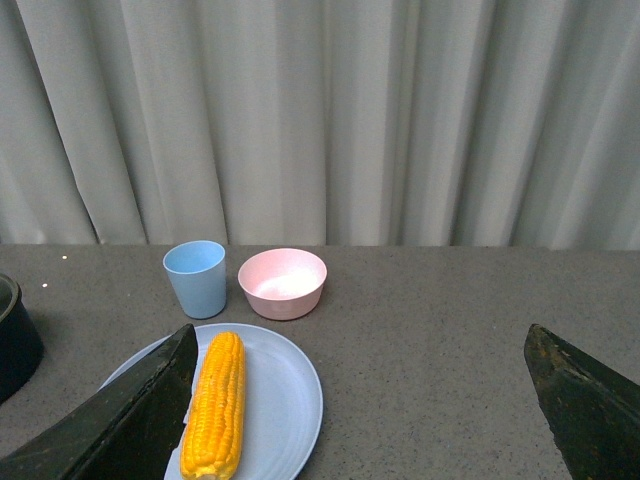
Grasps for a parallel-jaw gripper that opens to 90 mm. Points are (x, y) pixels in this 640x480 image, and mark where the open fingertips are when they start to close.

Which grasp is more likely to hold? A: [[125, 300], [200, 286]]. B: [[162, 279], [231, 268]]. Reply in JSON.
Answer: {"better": "B", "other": "slips"}

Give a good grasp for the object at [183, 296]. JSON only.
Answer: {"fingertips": [[162, 282], [232, 268]]}

